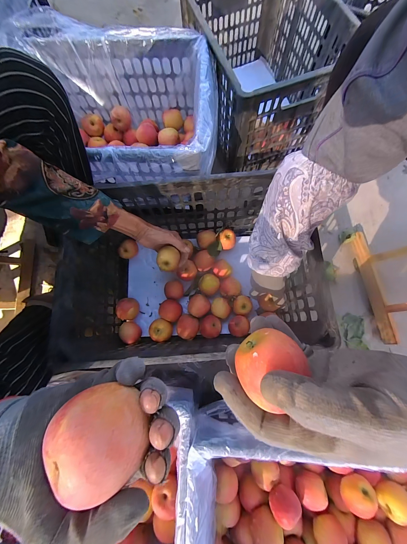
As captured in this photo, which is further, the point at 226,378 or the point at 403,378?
the point at 226,378

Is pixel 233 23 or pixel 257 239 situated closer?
pixel 257 239

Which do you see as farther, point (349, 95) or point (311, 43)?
point (311, 43)

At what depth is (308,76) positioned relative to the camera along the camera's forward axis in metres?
0.460

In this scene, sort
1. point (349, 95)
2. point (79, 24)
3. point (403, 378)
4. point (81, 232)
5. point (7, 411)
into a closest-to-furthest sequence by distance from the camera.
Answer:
point (403, 378)
point (7, 411)
point (349, 95)
point (81, 232)
point (79, 24)

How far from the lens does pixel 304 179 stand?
0.269 metres

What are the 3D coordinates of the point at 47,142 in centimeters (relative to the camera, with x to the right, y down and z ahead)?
(-25.5, -21.2, 34.7)

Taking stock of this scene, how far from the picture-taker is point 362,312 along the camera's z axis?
612 mm

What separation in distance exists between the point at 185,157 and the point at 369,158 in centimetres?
32.9

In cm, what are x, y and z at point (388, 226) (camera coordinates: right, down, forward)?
(65.1, -16.1, 74.8)

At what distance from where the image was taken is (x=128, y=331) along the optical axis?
56.8cm

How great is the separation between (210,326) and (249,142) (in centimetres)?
51.7

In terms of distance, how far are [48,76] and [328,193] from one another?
1.430 feet

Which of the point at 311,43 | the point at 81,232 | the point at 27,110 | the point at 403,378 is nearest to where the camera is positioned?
the point at 403,378

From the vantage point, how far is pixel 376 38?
170mm

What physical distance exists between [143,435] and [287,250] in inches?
12.63

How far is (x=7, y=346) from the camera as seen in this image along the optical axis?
0.338m

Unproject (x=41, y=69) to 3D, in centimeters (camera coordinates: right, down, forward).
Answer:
(-23.5, -29.3, 30.8)

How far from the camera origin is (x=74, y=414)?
0.414ft

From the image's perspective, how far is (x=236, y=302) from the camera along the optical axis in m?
0.575

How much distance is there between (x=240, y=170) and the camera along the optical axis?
682 mm

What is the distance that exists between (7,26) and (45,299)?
0.692 meters

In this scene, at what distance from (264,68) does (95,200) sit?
926mm
